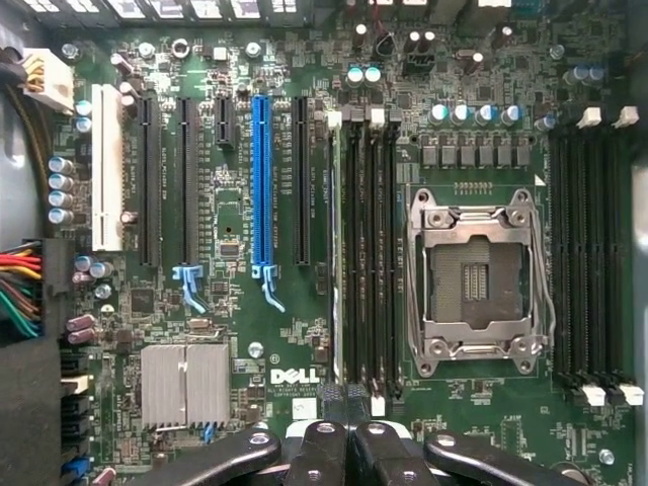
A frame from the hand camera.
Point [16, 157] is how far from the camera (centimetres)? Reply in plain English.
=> Point [16, 157] has a depth from the camera of 20.2 cm.
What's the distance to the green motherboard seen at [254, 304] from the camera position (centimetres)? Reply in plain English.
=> The depth of the green motherboard seen at [254, 304] is 21.9 cm.
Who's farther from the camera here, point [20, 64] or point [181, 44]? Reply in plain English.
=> Comparing point [20, 64] with point [181, 44], the object at greater depth is point [181, 44].
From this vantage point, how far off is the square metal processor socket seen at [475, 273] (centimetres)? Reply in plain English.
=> The distance between the lens and the square metal processor socket seen at [475, 273] is 22.0 cm.
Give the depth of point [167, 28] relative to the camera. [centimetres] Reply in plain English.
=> The camera is separated from point [167, 28] by 22.0 cm.
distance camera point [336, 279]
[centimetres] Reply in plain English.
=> The camera is separated from point [336, 279] by 20.7 cm.
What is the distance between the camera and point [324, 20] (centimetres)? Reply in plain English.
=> Point [324, 20] is at a depth of 22.2 cm.
